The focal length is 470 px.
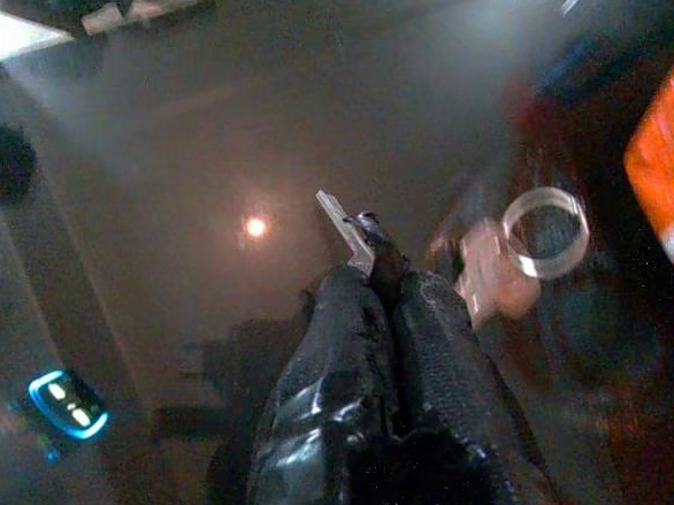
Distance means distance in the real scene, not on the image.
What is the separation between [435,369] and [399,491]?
1.6 centimetres

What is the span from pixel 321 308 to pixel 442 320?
0.02 metres

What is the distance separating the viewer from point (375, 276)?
0.302 feet

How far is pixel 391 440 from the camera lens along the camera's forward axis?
60mm

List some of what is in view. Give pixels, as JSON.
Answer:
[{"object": "key blade", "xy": [341, 219]}, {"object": "ring", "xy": [544, 231]}]

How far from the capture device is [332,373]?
6.2 centimetres

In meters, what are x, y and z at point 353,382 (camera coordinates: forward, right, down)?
(0.061, 0.002, 0.017)

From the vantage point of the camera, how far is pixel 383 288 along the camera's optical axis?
91 millimetres

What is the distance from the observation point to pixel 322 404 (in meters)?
0.06

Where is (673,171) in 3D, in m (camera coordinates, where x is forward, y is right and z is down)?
(0.138, 0.101, -0.024)

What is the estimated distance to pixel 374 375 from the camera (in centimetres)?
6.3

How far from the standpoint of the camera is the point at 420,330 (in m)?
0.07

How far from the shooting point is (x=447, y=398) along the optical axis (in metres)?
0.06
